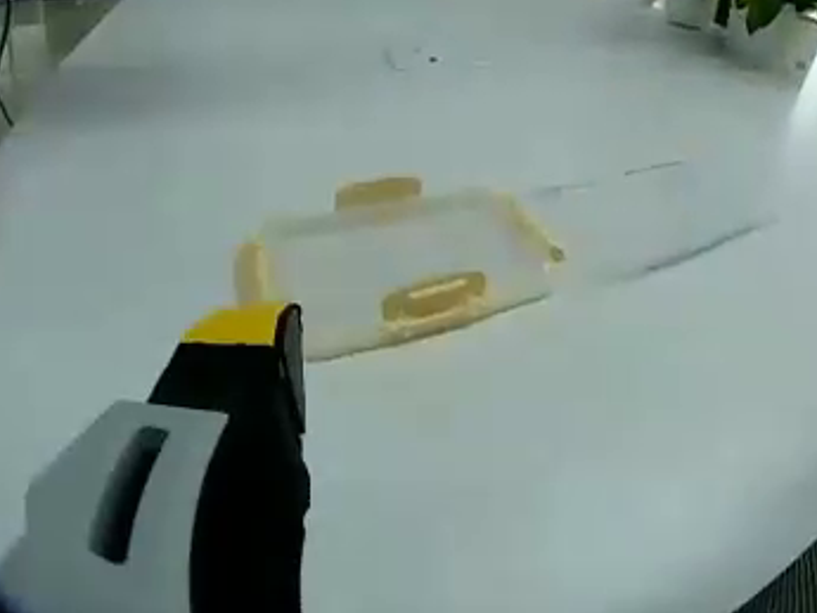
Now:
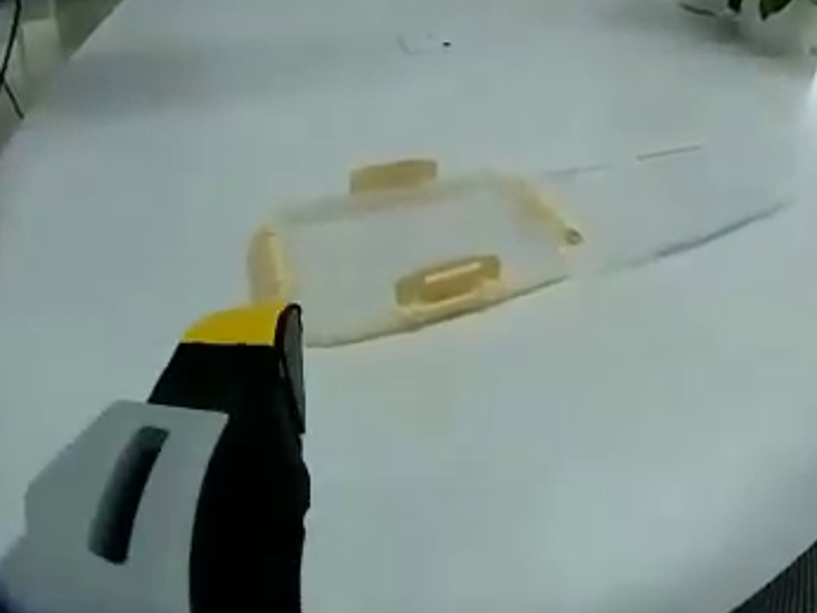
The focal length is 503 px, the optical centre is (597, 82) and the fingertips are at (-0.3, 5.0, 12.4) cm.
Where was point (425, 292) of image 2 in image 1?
[410, 307]
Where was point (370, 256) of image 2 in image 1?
[355, 272]
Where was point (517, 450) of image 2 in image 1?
[504, 463]
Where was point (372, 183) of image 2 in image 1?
[357, 199]
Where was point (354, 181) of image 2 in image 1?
[338, 197]
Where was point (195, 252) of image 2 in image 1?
[181, 264]
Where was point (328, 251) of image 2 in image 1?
[314, 266]
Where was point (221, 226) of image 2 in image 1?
[205, 238]
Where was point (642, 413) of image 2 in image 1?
[629, 426]
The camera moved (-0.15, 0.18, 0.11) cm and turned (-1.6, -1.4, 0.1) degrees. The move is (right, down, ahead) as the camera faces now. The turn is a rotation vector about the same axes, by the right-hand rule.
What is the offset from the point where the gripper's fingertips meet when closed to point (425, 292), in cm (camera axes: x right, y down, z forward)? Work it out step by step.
Match in image 1: (410, 307)
Lens distortion: too large to triangulate
Estimated depth ≈ 22.7 cm
Right of the camera ≈ -8.7 cm
Down from the camera ≈ 10.6 cm
From the fingertips = (right, down, depth) - fingertips = (-8.7, 10.6, 22.7) - (-0.3, 5.0, 12.4) = (-8.4, 5.6, 10.3) cm
Would the fingertips close on that exact spot? no
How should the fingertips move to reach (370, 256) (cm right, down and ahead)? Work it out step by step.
Match in image 1: (355, 272)
Lens distortion: too large to triangulate
Estimated depth ≈ 26.3 cm
Right of the camera ≈ -13.4 cm
Down from the camera ≈ 10.3 cm
From the fingertips = (right, down, depth) - fingertips = (-13.4, 10.3, 26.3) - (-0.3, 5.0, 12.4) = (-13.1, 5.3, 13.9) cm
Would the fingertips close on that exact spot? no
